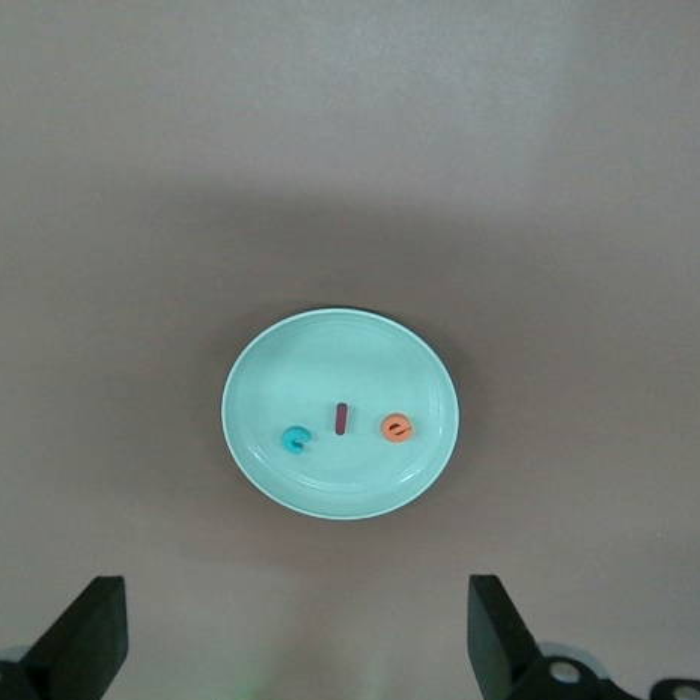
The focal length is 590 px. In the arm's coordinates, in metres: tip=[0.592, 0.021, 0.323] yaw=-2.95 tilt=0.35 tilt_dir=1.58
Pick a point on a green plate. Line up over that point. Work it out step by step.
Green plate: pixel (303, 378)
Spot straight below the gripper: (349, 274)
Gap right in the picture ≈ -0.039 m
Gap up in the picture ≈ -0.088 m
Picture right, in the arm's axes = (cos(yaw), sin(yaw)) = (cos(-2.95), sin(-2.95)) = (-0.982, -0.190)
Picture up, in the arm's axes = (-sin(yaw), cos(yaw)) = (0.190, -0.982)
Move = gap right × picture right + gap up × picture up = -0.039 × (-0.982, -0.190) + (-0.088) × (0.190, -0.982) = (0.022, 0.094) m
Goal = tip + move = (0.592, 0.021) + (0.022, 0.094) = (0.614, 0.115) m
Length of the move = √(0.022² + 0.094²) = 0.097 m
Lined up before moving (within 0.02 m)? 0.097 ≥ 0.02, so no
